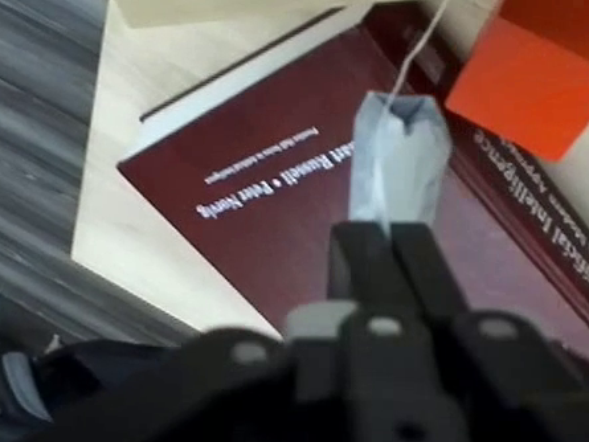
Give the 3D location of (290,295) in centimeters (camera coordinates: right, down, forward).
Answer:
(-0.3, 4.2, 55.1)

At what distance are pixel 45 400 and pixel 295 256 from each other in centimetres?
105.4

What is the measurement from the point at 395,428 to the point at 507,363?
0.028 metres

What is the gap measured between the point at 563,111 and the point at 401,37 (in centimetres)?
7.7

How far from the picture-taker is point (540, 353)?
0.126 m

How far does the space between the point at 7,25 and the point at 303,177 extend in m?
1.612

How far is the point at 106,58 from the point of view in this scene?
0.535 m

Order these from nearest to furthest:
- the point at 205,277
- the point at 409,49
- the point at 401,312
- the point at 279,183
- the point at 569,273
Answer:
the point at 401,312 < the point at 409,49 < the point at 569,273 < the point at 279,183 < the point at 205,277

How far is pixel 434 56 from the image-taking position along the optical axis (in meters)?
0.424

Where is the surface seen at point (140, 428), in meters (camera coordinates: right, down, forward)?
(-0.017, 0.022, 0.105)

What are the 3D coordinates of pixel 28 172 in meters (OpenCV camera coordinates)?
(-0.636, -0.116, 2.266)

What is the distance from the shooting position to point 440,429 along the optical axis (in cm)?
10.1

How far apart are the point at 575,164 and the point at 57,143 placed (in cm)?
182.1

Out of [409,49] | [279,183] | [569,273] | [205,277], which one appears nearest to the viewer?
[409,49]

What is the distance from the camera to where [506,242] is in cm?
45.0

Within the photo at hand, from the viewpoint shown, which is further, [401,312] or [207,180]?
[207,180]

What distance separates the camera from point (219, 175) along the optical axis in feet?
1.656

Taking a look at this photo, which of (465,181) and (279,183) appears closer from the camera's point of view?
(465,181)

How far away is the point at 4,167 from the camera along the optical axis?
2.293 meters

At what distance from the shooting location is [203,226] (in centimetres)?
53.9

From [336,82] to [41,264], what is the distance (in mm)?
2213

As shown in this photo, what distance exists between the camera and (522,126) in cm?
38.6
